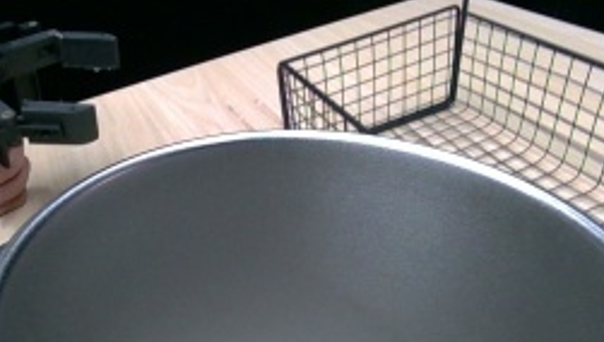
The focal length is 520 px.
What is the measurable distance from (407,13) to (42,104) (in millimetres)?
440

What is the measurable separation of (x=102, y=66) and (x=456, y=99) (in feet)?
0.907

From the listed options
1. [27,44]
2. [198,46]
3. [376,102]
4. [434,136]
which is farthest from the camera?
[198,46]

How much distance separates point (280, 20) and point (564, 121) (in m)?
0.848

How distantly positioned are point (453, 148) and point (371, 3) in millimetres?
969

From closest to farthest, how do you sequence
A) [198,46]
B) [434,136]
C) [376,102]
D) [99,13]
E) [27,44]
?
[27,44]
[434,136]
[376,102]
[99,13]
[198,46]

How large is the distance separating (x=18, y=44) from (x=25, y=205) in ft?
0.386

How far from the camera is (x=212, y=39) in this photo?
109.9cm

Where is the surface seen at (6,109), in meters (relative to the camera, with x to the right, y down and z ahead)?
(-0.166, -0.035, 0.278)

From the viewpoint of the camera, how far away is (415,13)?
608mm

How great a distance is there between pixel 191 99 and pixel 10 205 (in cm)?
19.4

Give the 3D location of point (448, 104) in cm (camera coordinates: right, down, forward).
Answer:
(11.3, -5.1, 43.3)

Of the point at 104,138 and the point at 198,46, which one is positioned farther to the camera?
the point at 198,46

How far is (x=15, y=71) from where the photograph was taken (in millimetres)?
332

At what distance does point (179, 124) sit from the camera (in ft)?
1.497

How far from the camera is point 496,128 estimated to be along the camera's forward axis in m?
0.403

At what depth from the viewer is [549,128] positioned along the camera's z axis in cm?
39.5

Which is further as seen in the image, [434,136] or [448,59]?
[448,59]

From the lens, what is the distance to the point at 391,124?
1.364 feet

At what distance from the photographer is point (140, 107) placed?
490 mm

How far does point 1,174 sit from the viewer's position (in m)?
0.342

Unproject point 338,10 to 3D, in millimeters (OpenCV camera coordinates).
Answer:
(77, -359, 1234)
